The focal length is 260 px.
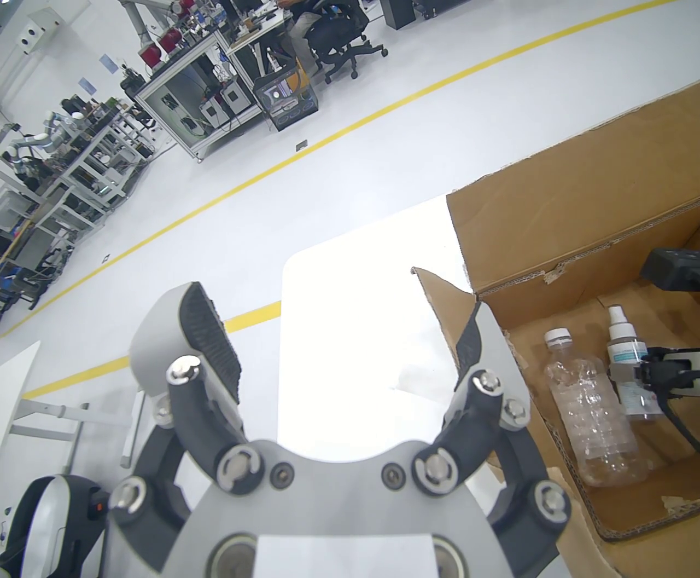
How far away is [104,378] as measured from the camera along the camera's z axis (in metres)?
1.852

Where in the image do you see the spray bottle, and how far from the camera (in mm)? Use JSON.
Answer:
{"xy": [622, 345], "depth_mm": 294}

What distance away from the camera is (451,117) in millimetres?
1660

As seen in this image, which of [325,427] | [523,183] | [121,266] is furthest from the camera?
[121,266]

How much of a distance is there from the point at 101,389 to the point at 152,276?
0.978m

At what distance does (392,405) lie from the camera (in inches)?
16.85

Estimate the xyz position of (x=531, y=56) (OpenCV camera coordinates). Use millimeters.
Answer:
(1332, -1649, 1660)

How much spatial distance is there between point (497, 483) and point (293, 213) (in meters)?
1.793

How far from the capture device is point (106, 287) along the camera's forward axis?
260.5 cm

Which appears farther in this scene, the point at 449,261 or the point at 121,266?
the point at 121,266

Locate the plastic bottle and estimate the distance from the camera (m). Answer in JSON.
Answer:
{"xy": [589, 417], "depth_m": 0.292}

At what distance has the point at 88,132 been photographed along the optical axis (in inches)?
145.47

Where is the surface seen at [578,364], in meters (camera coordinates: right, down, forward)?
(0.316, 0.096, 0.331)

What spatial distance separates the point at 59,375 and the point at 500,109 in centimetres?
403.8

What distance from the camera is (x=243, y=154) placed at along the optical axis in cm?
271.4

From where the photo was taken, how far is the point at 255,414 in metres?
1.218

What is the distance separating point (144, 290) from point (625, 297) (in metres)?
2.822

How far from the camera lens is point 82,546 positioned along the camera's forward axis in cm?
104.4

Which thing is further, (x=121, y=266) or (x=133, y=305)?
(x=121, y=266)
